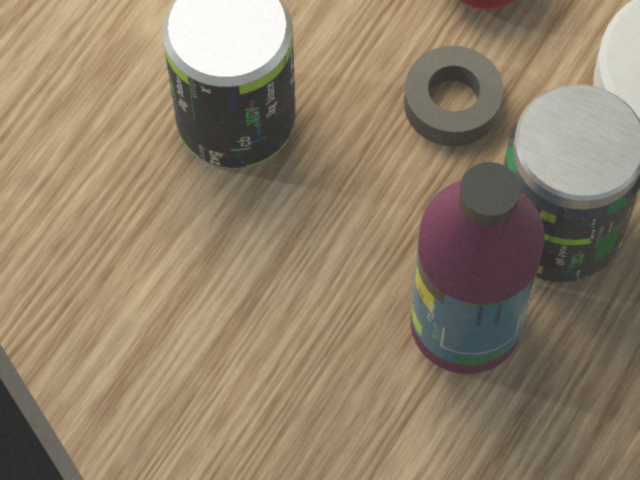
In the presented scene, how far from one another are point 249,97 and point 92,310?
0.160 m

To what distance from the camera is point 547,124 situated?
1008 mm

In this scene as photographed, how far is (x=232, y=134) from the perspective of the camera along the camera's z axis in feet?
3.537

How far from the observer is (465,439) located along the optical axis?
1050 millimetres

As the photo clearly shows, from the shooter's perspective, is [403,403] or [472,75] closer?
[403,403]

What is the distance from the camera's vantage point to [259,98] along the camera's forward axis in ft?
3.439

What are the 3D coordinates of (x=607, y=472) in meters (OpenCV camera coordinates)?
(0.163, 0.132, 1.042)

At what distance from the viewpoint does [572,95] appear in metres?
1.015

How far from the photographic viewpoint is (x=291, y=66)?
1061 mm

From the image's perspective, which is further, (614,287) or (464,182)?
(614,287)

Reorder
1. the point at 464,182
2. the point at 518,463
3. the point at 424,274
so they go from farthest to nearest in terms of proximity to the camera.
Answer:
the point at 518,463, the point at 424,274, the point at 464,182

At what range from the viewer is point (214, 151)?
1.101m

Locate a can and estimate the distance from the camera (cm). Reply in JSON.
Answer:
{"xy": [231, 78], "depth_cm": 102.4}

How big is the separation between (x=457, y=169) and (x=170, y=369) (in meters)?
0.214

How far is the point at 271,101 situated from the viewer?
41.75 inches

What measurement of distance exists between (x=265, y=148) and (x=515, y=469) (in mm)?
243

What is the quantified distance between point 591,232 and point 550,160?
5.2 cm

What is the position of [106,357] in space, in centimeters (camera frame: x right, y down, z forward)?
(-12.4, 6.8, 107.2)
